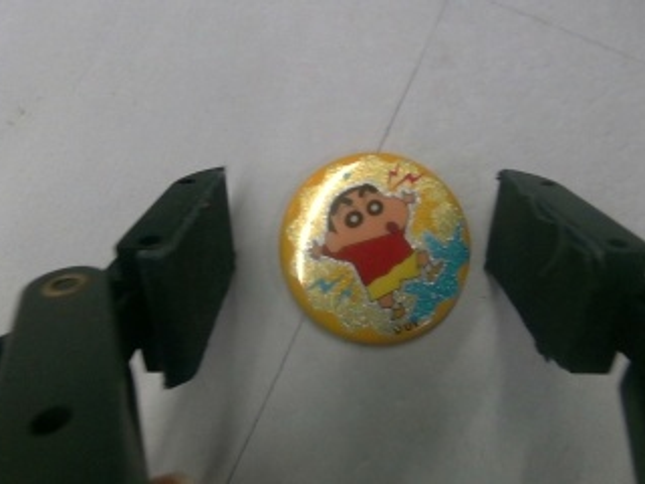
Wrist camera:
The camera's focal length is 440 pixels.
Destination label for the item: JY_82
<question>How far is the surface at (119, 220) to the small round pin badge at (377, 249) (metres)?</question>
<answer>Approx. 0.063 m.</answer>
<question>How far back from the lens is the small round pin badge at (377, 249) (metres)?</question>
<answer>Approx. 0.098 m.</answer>
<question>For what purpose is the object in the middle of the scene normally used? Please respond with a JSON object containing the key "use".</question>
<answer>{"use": "It appears to be a badge, normally worn on clothing or a bag as decoration."}</answer>
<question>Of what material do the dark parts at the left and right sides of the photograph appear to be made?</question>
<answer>Black plastic or rubber</answer>
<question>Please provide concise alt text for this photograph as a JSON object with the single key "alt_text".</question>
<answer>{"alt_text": "A round, glossy badge showing a cartoon child in a red top and yellow shorts lies on a pale surface between two black gripper jaws."}</answer>
<question>The surface at (277, 299) is how far from the surface at (388, 357) (metres)?</question>
<answer>Approx. 0.029 m.</answer>
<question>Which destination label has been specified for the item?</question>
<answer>JY_82</answer>
